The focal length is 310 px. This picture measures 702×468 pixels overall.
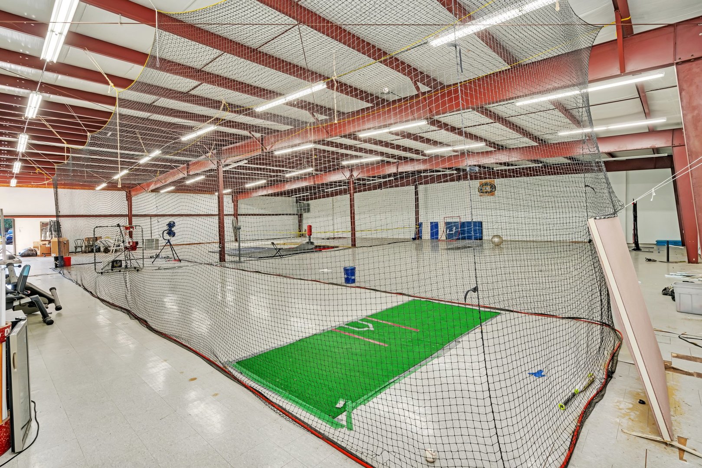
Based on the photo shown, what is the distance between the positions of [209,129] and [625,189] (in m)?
16.0

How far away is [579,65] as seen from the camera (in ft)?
12.7

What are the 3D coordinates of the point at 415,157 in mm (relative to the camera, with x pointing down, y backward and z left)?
(-3111, -12438, -2611)

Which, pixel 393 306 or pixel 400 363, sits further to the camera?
pixel 393 306

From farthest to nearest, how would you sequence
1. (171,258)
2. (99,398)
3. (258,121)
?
(171,258) → (258,121) → (99,398)

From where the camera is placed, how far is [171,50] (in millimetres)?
4512

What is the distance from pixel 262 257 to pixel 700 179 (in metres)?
10.3

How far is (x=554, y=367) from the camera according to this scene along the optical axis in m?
2.58

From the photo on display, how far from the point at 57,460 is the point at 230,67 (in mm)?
5369

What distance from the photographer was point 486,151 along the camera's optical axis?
1116cm

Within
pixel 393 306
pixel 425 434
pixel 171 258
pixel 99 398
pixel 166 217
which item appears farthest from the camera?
pixel 166 217

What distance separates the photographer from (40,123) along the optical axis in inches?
299

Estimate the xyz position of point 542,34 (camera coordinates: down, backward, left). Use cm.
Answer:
(-261, -402, -250)

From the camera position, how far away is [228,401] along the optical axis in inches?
87.8

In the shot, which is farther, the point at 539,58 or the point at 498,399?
the point at 539,58

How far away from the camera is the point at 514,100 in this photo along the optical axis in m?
5.49

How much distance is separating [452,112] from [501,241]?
8.94m

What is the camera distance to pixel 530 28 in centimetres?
400

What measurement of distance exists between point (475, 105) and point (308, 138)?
392 cm

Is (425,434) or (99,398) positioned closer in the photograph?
(425,434)

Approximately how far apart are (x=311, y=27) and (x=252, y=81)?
7.11 ft

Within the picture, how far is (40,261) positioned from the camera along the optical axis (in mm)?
13109

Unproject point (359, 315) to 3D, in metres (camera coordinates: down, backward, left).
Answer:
(1.12, -4.24, -0.11)
